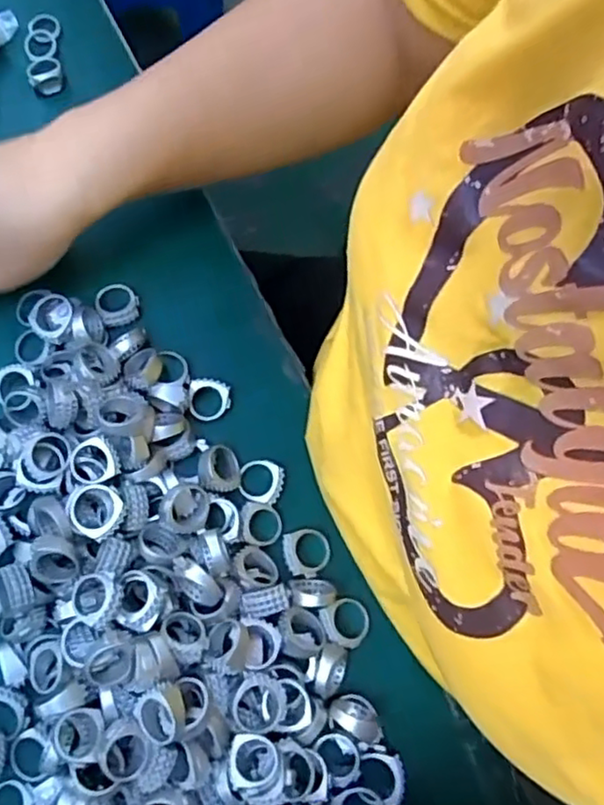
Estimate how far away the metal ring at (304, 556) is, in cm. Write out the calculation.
Endpoints: (306, 528), (306, 578)
Actual size ≈ 2.5 cm
Size in the image = 578 - 528 = 50 px
Focal length ≈ 650 px
Distance = focal length * actual size / size in the image = 650 * 2.5 / 50 = 32.5 cm
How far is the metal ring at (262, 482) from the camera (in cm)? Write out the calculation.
Endpoints: (240, 482), (285, 482)
Actual size ≈ 2.3 cm
Size in the image = 285 - 240 = 45 px
Distance = focal length * actual size / size in the image = 650 * 2.3 / 45 = 33.2 cm
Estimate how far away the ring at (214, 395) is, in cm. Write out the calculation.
Endpoints: (210, 378), (210, 422)
Actual size ≈ 2.4 cm
Size in the image = 422 - 378 = 44 px
Distance = focal length * actual size / size in the image = 650 * 2.4 / 44 = 35.5 cm
